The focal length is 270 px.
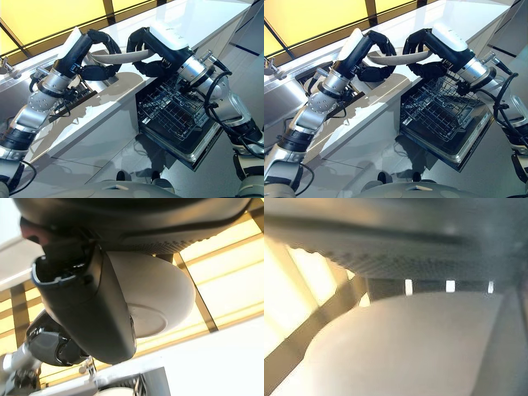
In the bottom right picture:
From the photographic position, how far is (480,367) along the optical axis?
0.251 feet

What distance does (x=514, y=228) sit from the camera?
2.18 inches

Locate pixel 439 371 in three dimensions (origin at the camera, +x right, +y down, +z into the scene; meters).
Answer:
(0.013, 0.024, 0.085)

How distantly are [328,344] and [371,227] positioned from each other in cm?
6.0

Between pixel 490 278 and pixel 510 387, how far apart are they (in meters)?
0.028

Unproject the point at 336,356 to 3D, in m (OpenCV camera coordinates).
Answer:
(-0.022, 0.022, 0.106)

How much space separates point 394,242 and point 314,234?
1.8 centimetres

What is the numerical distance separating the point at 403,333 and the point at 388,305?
10 millimetres

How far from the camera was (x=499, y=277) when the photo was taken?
6.5 cm

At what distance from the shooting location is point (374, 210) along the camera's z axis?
60 mm

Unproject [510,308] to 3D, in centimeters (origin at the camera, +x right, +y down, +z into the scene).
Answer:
(2.7, 0.2, 6.1)

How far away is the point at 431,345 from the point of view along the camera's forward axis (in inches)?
3.34

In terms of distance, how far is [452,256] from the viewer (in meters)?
0.065

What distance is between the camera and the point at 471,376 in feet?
0.264

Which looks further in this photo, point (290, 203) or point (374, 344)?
point (374, 344)

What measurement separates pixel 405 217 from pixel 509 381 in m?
0.042

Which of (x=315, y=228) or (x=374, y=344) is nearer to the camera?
(x=315, y=228)

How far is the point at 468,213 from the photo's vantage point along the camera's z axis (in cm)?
5.5

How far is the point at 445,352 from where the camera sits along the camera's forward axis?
83mm

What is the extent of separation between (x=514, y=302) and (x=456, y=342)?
2.6 cm

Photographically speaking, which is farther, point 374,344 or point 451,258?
point 374,344
